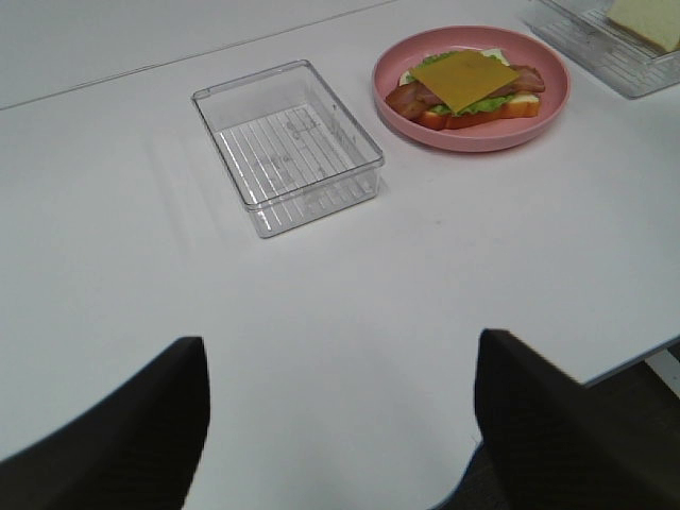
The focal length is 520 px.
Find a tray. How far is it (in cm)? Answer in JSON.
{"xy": [301, 159], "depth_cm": 54.3}
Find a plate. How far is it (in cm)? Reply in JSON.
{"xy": [496, 135], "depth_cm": 54.2}
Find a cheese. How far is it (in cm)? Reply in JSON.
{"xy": [463, 77], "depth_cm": 55.3}
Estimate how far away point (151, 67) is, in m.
0.678
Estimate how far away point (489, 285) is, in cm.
42.8
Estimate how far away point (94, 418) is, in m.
0.083
